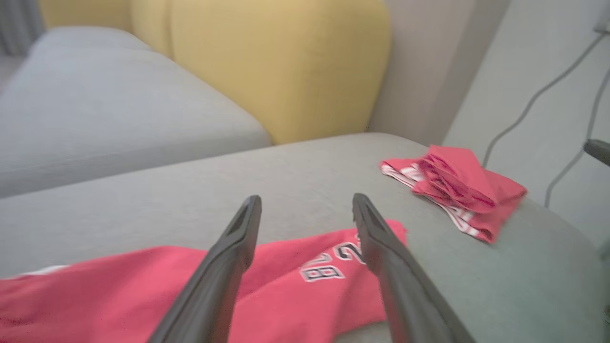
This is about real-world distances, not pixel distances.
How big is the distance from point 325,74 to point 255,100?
9.64 inches

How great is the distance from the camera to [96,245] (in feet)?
0.639

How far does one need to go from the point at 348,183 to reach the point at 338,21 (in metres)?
0.388

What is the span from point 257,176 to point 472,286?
278 mm

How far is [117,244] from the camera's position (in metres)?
0.198

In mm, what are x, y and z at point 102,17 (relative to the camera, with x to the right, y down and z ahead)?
(-1711, -1385, 1847)

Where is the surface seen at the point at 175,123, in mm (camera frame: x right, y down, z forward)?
(-275, -124, 488)

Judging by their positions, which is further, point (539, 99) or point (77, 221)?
point (539, 99)

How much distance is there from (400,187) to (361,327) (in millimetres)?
238

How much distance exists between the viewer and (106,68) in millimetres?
703

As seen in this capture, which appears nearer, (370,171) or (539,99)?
(370,171)

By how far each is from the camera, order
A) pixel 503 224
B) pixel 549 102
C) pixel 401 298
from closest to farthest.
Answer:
pixel 401 298 < pixel 503 224 < pixel 549 102

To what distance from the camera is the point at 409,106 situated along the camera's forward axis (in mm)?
688

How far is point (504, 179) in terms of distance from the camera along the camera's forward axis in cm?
40.0

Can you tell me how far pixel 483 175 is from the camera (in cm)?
34.1

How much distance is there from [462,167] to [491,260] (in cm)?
15.5

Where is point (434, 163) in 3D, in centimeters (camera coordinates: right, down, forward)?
(20.4, -3.0, 36.4)

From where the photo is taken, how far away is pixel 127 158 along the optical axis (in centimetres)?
40.9

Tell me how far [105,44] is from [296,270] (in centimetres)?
164.7

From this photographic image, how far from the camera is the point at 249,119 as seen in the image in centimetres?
62.0

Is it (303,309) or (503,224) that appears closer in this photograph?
(303,309)

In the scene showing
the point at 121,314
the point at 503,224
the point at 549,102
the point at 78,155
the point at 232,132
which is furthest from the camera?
the point at 549,102

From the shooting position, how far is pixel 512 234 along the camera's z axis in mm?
321
